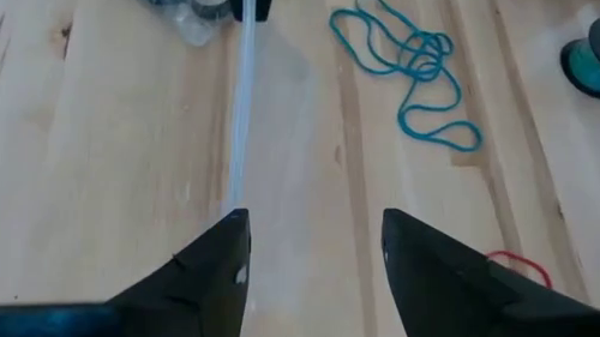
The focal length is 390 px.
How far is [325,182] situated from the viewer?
0.964ft

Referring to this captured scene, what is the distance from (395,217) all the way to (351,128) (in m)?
0.219

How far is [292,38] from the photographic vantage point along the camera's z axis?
338 mm

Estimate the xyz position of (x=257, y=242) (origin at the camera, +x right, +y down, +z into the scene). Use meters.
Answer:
(-0.030, 0.051, 0.269)

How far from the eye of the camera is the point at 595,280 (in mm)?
301

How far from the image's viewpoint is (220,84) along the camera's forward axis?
310 millimetres

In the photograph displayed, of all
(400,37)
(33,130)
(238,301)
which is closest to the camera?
(238,301)

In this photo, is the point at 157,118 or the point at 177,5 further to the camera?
the point at 177,5

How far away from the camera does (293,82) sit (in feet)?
1.057

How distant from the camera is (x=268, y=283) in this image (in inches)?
10.26

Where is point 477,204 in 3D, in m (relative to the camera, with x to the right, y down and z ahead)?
(0.138, 0.028, 0.309)

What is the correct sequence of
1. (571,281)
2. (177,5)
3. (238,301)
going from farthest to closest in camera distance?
(177,5) → (571,281) → (238,301)

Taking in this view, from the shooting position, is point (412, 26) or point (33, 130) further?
point (412, 26)

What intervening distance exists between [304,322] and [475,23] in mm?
319

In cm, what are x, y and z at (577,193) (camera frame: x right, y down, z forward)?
(22.9, 2.1, 32.7)

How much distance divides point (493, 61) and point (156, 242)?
332 mm

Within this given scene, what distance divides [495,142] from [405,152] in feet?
0.273

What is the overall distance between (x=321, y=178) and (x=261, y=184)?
0.150 feet

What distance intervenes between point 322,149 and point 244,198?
0.238 ft

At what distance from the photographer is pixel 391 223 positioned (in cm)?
10.0

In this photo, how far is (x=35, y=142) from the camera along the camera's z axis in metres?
0.268

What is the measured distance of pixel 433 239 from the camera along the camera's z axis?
8.7cm
